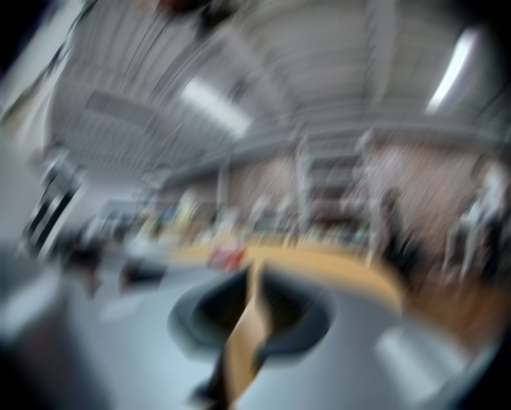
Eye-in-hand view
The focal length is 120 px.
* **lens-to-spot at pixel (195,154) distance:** 3.96 meters.
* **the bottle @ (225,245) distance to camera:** 0.21 meters.
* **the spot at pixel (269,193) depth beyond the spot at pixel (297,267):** 2.23 meters.
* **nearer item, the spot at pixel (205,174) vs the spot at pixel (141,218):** The spot at pixel (141,218).
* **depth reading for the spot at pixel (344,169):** 1.94 meters.
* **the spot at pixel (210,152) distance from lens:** 3.30 meters.
